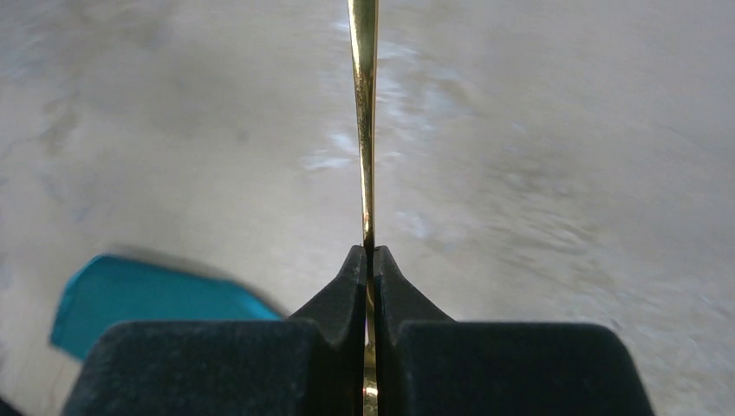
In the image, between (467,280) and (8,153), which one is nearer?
(467,280)

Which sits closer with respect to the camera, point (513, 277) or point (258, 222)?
point (513, 277)

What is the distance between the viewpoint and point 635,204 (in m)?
0.199

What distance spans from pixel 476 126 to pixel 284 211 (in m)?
0.141

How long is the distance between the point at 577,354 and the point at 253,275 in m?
0.275

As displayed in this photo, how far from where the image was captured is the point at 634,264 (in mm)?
203

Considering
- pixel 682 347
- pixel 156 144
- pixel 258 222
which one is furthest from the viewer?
pixel 156 144

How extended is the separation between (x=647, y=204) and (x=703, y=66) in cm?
7.1

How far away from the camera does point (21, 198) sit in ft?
1.170

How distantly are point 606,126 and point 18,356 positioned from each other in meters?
0.569

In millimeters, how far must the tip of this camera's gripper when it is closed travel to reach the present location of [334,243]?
111

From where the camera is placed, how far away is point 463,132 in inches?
8.74

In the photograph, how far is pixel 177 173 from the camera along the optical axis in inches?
11.53

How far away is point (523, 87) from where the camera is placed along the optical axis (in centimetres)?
20.8

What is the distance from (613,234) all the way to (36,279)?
493 millimetres

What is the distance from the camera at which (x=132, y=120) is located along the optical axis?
30.1 cm

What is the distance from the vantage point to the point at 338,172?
250 millimetres

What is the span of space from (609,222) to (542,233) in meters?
0.035

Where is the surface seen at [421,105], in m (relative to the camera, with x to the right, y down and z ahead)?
(0.028, -0.066, 0.228)

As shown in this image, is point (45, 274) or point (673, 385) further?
point (45, 274)

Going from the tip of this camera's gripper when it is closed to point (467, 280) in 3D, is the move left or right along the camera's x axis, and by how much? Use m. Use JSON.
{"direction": "right", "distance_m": 0.059}

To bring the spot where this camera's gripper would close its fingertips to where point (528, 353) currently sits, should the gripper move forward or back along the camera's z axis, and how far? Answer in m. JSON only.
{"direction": "back", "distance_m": 0.118}

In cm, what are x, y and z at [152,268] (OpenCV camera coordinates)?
(-17.7, 4.3, 29.8)

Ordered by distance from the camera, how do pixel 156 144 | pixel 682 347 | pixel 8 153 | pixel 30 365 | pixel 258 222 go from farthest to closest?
pixel 30 365
pixel 8 153
pixel 156 144
pixel 258 222
pixel 682 347

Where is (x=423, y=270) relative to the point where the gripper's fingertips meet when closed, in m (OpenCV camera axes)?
(0.033, 0.021, 0.091)

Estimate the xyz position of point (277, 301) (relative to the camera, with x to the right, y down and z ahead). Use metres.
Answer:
(-0.072, 0.064, 0.279)

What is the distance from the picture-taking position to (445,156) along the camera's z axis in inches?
8.94
